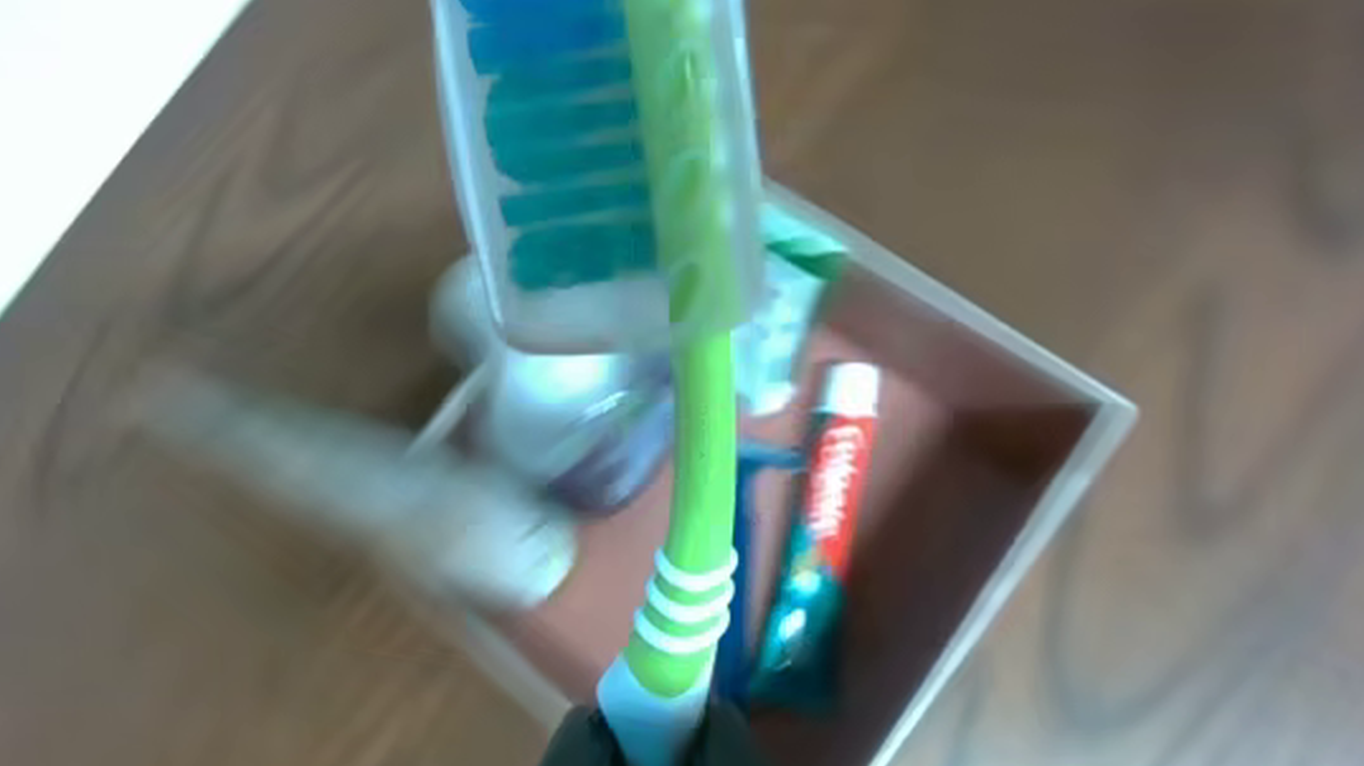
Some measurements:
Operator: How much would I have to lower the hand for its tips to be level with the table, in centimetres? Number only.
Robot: 27
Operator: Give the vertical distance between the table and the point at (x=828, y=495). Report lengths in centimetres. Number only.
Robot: 2
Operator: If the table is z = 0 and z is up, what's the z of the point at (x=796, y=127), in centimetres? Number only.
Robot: 0
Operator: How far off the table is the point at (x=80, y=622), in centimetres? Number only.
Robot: 0
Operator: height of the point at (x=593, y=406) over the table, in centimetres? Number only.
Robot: 11
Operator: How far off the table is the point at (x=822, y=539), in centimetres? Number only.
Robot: 2
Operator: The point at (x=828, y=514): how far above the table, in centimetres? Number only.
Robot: 2
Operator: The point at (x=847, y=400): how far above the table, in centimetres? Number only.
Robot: 2
